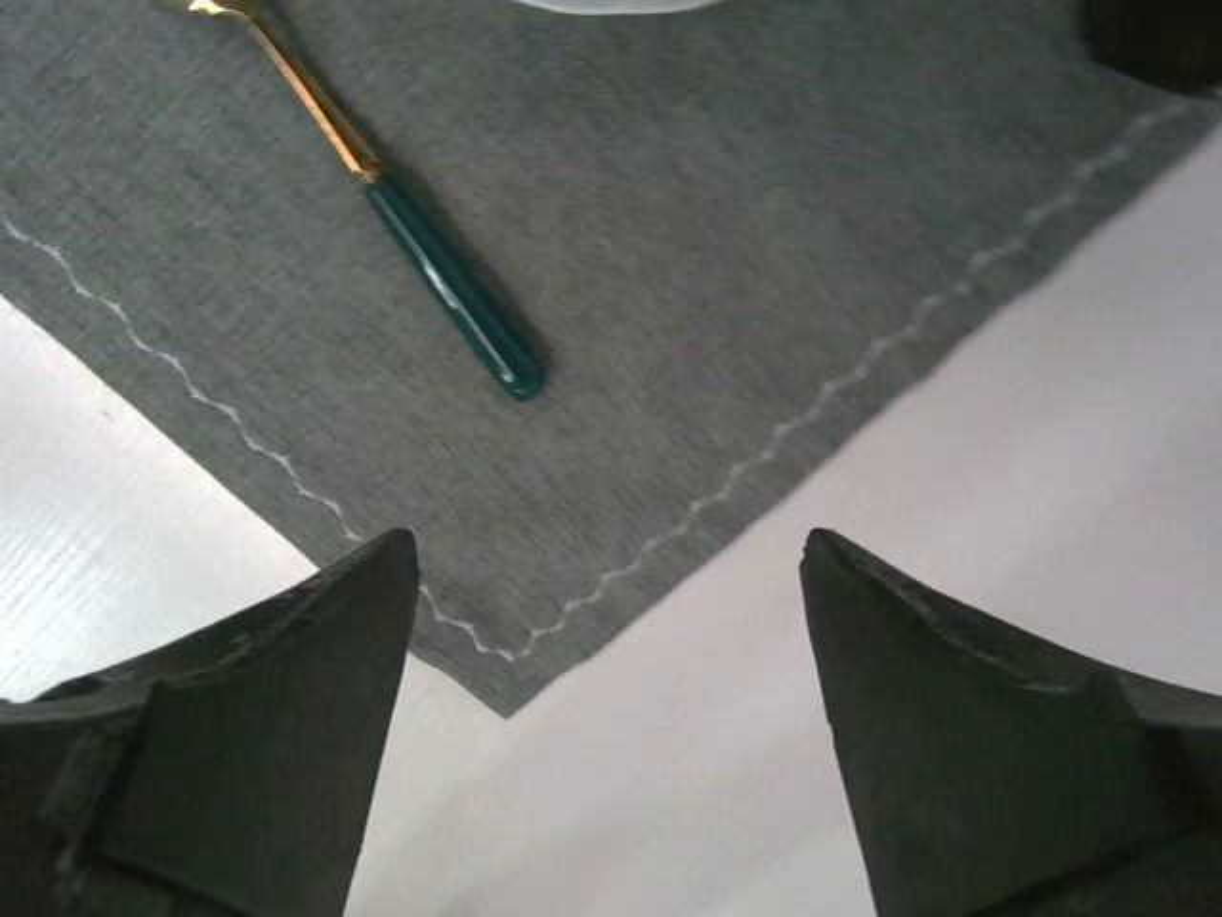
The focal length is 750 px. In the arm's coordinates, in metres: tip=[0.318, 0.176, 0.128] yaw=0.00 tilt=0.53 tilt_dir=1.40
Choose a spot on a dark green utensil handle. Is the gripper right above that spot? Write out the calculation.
Dark green utensil handle: at (503, 348)
Going straight down, the gripper lands at: (574, 381)
Gap right in the image ≈ -0.024 m
Gap up in the image ≈ 0.014 m
Image right, in the arm's axes = (cos(yaw), sin(yaw)) = (cos(0.00), sin(0.00)) = (1.000, 0.000)
Image up, in the arm's axes = (-sin(yaw), cos(yaw)) = (0.000, 1.000)
Move = gap right × image right + gap up × image up = -0.024 × (1.000, 0.000) + 0.014 × (0.000, 1.000) = (-0.024, 0.014) m
Target = tip + move = (0.318, 0.176) + (-0.024, 0.014) = (0.294, 0.190) m
Length of the move = √((-0.024)² + 0.014²) = 0.028 m
Lined up (within 0.02 m)? 0.028 ≥ 0.02, so no
